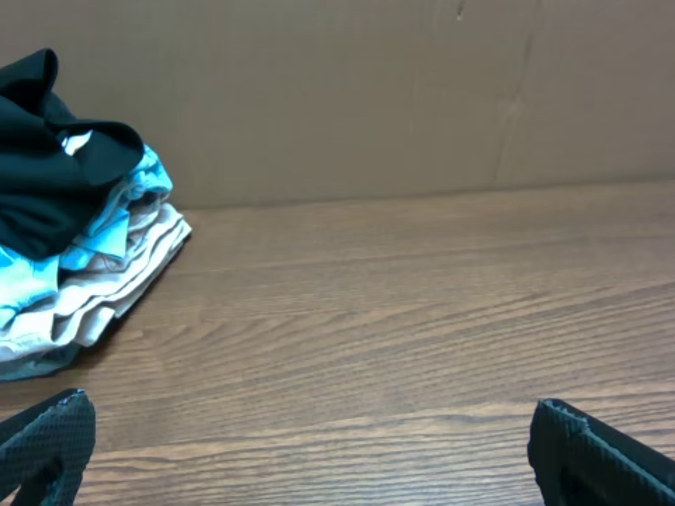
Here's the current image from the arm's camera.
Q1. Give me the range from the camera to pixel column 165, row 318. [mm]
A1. Approx. 402 millimetres

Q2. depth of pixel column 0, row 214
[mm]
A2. Approx. 301 millimetres

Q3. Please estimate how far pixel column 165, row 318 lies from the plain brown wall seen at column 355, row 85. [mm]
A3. Approx. 351 millimetres

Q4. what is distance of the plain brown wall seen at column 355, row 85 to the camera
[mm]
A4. Approx. 556 millimetres

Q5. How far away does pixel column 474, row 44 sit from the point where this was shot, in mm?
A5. Approx. 556 millimetres

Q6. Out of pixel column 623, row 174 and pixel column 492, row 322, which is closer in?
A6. Pixel column 492, row 322

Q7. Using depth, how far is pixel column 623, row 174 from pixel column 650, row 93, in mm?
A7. Approx. 123 millimetres

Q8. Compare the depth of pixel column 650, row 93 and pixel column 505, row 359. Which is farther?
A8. Pixel column 650, row 93

